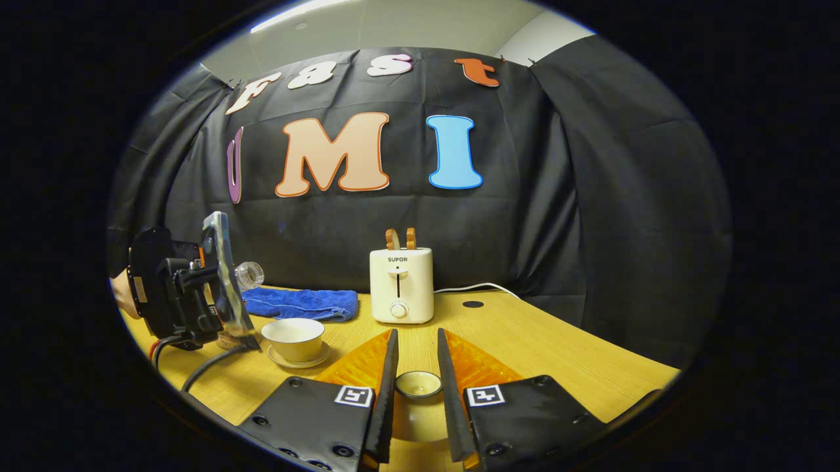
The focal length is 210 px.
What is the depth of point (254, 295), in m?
0.41
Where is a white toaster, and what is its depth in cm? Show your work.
Pixel: (401, 267)
Edge pixels: (370, 287), (432, 285)
Span in pixels = √((432 - 370)² + (287 - 285)²) = 62 px
True span ≈ 12.3 cm
Depth = focal length × true span / span in pixels = 210 × 12.3 / 62 = 41.7 cm
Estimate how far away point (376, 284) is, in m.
0.39
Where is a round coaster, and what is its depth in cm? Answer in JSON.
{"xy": [275, 356], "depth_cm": 19.3}
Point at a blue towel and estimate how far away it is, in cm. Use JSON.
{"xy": [325, 305], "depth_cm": 41.0}
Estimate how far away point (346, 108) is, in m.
0.56
